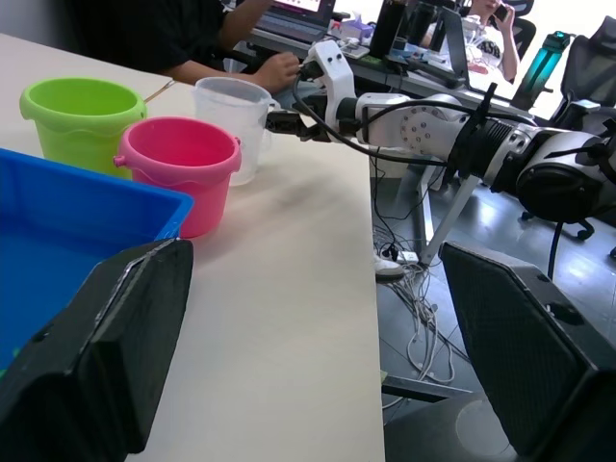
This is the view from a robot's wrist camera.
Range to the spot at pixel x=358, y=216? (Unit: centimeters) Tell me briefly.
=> Roughly 44.4 centimeters from the viewpoint.
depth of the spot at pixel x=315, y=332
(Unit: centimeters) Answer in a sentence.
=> I'd estimate 30.6 centimeters.
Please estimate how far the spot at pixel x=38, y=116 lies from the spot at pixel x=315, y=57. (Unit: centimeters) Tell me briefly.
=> Around 28.2 centimeters.
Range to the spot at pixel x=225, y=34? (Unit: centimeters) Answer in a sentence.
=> The camera is 110.8 centimeters from the spot at pixel x=225, y=34.
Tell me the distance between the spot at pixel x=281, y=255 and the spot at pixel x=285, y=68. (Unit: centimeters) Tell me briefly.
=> Somewhere around 68.1 centimeters.
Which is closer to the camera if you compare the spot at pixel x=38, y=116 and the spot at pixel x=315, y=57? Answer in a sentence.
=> It looks like the spot at pixel x=38, y=116 is nearer.
